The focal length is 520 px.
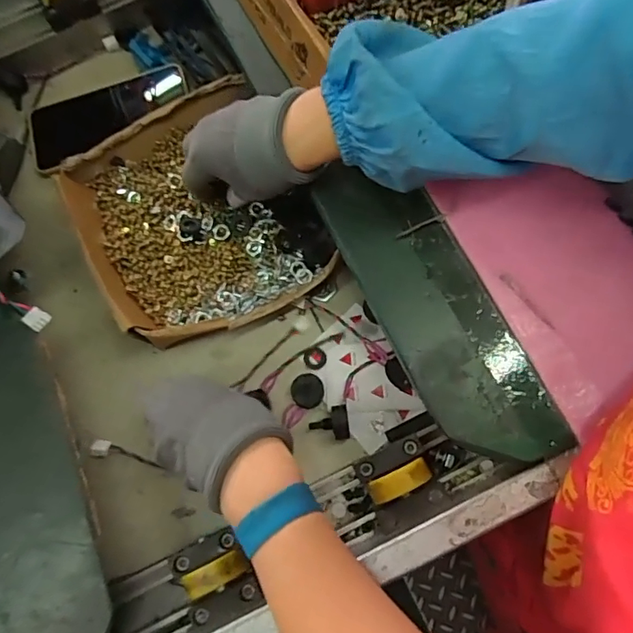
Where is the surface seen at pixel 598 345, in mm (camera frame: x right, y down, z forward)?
(191, 20, 350)

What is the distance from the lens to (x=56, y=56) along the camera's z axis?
1.787 ft

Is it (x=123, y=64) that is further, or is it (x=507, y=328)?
(x=123, y=64)

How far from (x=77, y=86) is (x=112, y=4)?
3.59 inches

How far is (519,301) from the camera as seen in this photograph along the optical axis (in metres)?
0.36

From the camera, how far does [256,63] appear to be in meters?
0.45

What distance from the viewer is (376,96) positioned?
0.30m

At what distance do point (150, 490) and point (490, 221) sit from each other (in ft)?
1.15

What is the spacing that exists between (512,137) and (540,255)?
0.10 m

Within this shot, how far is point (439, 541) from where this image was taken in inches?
13.09

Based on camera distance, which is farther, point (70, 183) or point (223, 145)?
point (70, 183)

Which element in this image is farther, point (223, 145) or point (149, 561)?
point (149, 561)

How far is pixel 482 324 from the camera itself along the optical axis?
36.4cm

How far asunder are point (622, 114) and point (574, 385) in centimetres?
17.1

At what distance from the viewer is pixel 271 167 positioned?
14.26 inches

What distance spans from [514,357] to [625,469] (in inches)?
4.05

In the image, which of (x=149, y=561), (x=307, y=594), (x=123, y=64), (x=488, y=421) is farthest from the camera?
(x=123, y=64)

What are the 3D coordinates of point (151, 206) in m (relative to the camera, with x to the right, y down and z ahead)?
(-0.152, -0.101, 0.475)

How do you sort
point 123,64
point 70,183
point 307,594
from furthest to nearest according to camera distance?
point 123,64, point 70,183, point 307,594

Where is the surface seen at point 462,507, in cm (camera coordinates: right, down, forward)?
(9.6, 12.5, 33.8)

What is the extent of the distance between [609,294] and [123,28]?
20.64 inches

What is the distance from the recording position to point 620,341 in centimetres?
34.8

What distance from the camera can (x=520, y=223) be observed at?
38.0 cm
